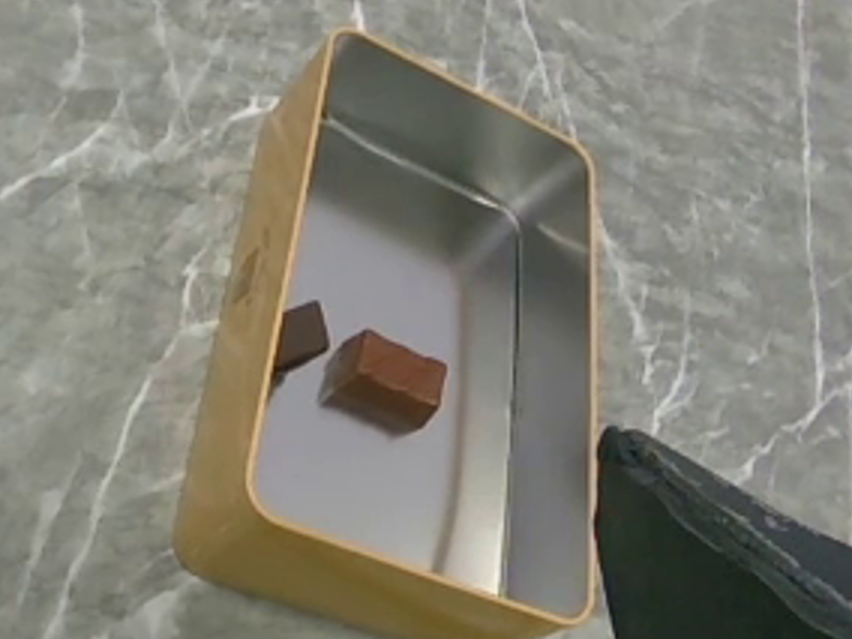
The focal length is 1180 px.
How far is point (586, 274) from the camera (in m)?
0.42
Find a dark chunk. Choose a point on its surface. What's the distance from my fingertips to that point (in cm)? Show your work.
Where the fingertips would meet: at (254, 447), depth ~ 14.9 cm
Dark chunk: at (382, 382), depth ~ 38.9 cm
Ahead = object depth - fingertip depth = 38.9 - 14.9 = 24.0 cm
Right of the fingertips ~ 3.3 cm
Down from the fingertips ~ 0.7 cm
Straight-line distance = sqrt(ahead**2 + right**2 + down**2) = sqrt(24.0**2 + 3.3**2 + 0.7**2) = 24.2 cm
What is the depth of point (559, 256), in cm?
43.8
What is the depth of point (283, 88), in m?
0.45
